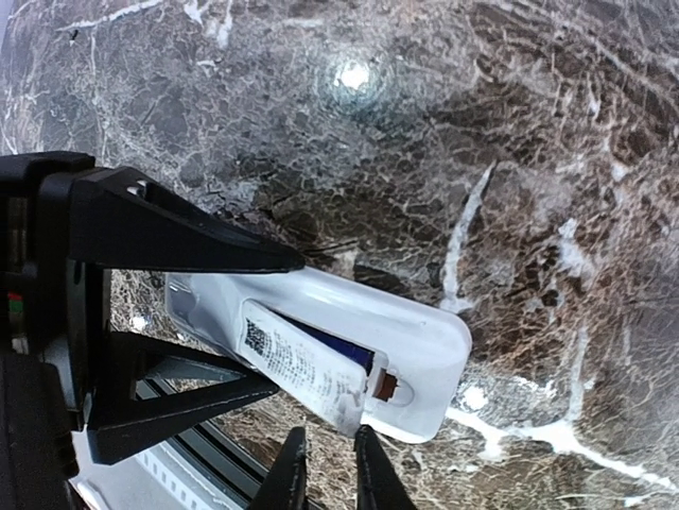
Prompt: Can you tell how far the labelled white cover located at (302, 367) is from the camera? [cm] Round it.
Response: 10 centimeters

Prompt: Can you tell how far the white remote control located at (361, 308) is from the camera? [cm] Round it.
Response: 11 centimeters

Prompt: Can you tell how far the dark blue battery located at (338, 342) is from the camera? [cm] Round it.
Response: 11 centimeters

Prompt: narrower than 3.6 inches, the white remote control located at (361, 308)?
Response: Yes

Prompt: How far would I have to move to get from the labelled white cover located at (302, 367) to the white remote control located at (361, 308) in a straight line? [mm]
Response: 25 millimeters

